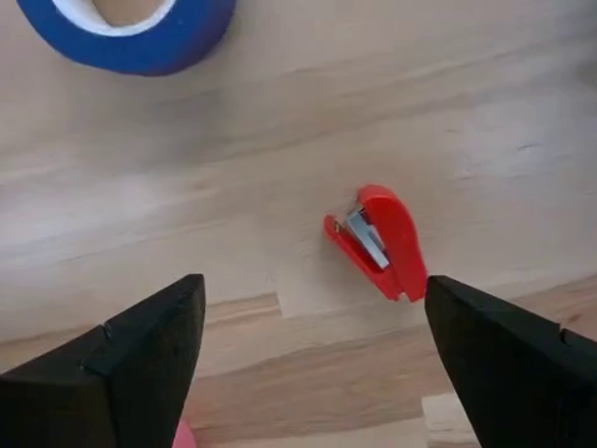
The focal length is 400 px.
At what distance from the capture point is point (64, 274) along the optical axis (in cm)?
15.7

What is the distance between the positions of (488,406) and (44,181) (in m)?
0.157

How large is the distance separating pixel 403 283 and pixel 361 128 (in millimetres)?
53

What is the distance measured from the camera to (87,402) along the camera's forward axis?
0.173 ft

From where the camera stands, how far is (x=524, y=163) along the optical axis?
0.139 meters

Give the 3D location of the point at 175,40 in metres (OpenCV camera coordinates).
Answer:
(-0.034, -0.050, 0.109)

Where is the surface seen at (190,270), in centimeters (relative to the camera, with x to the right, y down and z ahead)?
(-4.2, 1.8, 15.4)

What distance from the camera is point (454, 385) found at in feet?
0.300

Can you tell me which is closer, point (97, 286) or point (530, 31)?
point (530, 31)

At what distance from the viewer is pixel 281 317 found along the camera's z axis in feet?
0.520

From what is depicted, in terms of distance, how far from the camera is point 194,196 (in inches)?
5.75

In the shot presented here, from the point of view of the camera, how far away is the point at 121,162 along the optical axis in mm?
143

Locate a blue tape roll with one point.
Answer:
(129, 23)

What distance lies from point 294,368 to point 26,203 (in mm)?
124

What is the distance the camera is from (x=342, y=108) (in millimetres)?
136

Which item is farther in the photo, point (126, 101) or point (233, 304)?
point (233, 304)

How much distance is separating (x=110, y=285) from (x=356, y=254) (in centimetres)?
9.9

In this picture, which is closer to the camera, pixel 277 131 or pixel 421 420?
pixel 277 131

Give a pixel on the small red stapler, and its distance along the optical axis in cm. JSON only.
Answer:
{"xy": [381, 243], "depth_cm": 13.1}
